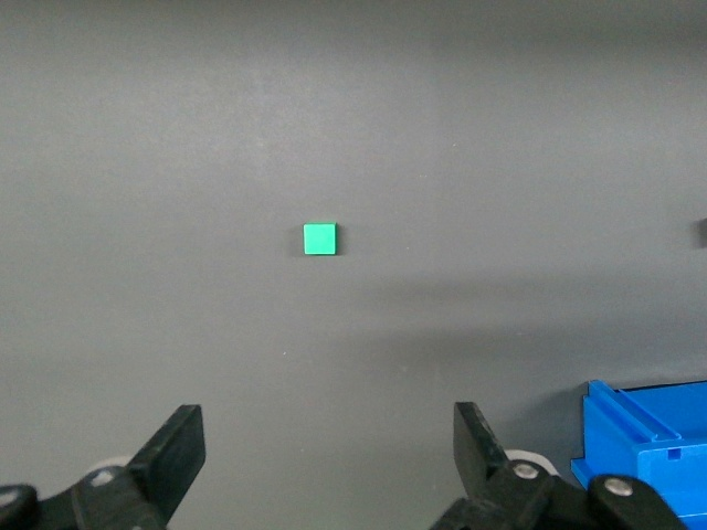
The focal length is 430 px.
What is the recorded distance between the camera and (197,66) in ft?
1.633

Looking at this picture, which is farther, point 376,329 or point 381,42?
point 376,329

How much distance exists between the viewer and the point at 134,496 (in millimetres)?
96

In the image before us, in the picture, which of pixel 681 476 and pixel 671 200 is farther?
pixel 681 476

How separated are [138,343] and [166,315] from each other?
5.7 cm

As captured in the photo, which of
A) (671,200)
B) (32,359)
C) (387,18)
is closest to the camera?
(387,18)

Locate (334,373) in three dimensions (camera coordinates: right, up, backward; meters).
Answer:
(-0.030, -0.139, -0.571)

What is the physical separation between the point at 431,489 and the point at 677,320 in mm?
402

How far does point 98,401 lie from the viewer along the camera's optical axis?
1.903ft

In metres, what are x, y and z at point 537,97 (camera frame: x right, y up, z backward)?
(0.213, 0.204, -0.503)

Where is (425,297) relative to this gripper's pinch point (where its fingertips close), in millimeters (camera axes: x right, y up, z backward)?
(99, 27, -386)

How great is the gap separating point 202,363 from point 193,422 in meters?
0.458

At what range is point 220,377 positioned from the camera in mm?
572

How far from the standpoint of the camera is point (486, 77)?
0.499 m

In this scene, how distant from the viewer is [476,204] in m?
0.528

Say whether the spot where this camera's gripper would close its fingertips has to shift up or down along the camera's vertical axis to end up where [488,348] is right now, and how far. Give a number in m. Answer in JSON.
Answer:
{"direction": "down", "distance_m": 0.041}

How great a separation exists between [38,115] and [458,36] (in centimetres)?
50.7

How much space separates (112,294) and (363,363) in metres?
0.340

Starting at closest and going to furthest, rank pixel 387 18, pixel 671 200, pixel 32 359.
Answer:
pixel 387 18, pixel 671 200, pixel 32 359

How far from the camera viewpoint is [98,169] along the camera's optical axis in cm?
52.1

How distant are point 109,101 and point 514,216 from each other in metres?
0.509

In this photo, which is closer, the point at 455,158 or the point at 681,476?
the point at 455,158

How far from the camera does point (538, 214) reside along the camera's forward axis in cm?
52.9

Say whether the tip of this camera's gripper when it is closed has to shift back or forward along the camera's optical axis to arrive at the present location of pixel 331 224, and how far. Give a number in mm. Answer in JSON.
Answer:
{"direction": "forward", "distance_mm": 368}

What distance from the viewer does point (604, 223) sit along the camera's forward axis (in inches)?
20.91

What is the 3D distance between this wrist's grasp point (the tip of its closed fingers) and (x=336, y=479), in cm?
49.7

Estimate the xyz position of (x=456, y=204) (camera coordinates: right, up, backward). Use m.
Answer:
(0.123, 0.080, -0.528)
